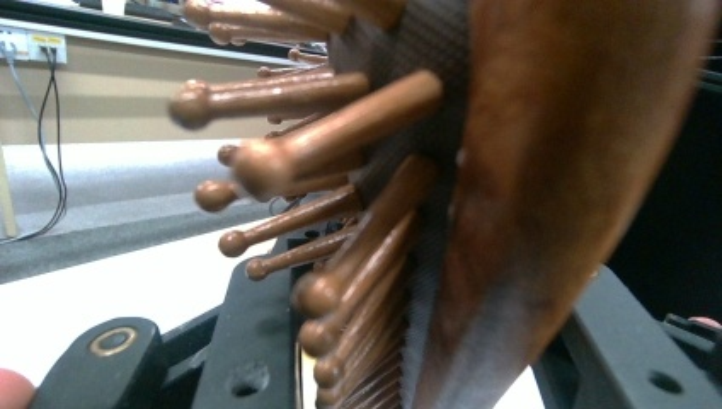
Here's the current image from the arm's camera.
Would you say pixel (x=215, y=241) is behind pixel (x=203, y=147), depth-wise, from the camera's view? Yes or no?
No.

Checking: how far is pixel (x=43, y=167) from my camera right now?
About 1.2 metres.

Say the depth of pixel (x=125, y=201).
About 1.5 metres.

